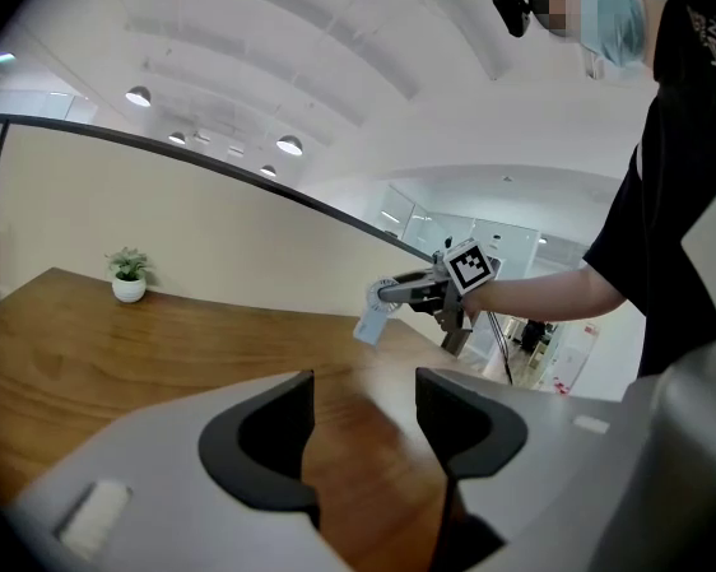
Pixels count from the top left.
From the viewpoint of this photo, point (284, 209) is three hundred eighty-one millimetres away.
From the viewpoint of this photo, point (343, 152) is three thousand six hundred fifty-two millimetres away.
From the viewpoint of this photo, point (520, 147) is one thousand one hundred forty-six millimetres away.
